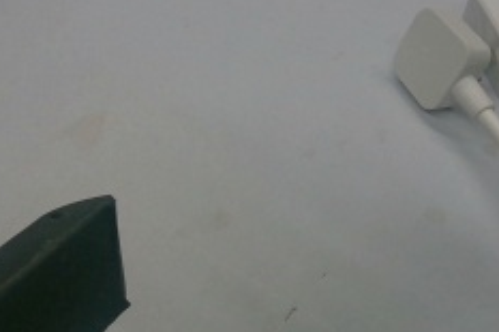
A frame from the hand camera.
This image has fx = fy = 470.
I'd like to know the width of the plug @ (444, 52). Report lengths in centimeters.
3.6cm
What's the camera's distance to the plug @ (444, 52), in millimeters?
197mm
